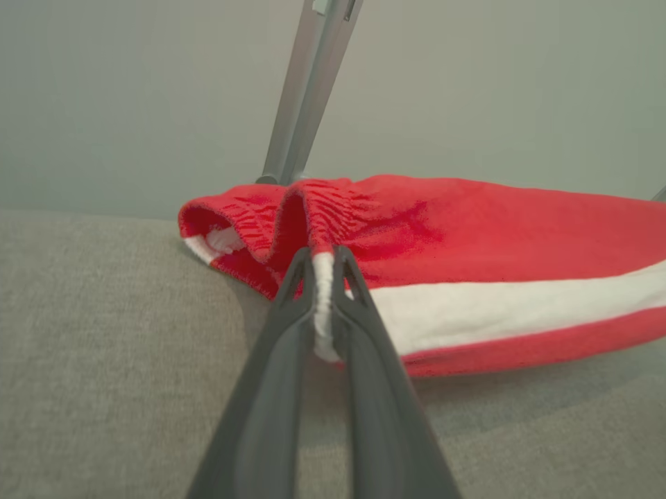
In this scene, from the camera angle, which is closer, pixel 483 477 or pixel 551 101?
pixel 483 477

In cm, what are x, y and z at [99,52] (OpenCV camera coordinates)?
(-25.9, -22.0, 34.6)

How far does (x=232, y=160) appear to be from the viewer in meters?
0.480

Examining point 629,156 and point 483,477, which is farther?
point 629,156

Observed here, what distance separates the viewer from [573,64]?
0.544 metres

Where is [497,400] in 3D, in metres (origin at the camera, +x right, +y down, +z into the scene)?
(0.093, 0.085, 0.197)

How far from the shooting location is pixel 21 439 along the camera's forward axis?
0.109 metres

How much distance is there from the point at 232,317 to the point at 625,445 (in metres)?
0.241

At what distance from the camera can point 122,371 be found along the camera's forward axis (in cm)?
14.0

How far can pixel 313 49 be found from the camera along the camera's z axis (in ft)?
1.361

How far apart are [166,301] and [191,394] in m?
0.054

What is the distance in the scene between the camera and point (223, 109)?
42.8 cm

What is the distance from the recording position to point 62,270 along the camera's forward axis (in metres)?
0.167

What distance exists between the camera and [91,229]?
7.52 inches

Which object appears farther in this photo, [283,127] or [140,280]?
[283,127]

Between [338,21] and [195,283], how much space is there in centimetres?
36.8

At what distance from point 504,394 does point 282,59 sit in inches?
16.43

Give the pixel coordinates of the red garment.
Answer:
(494, 229)
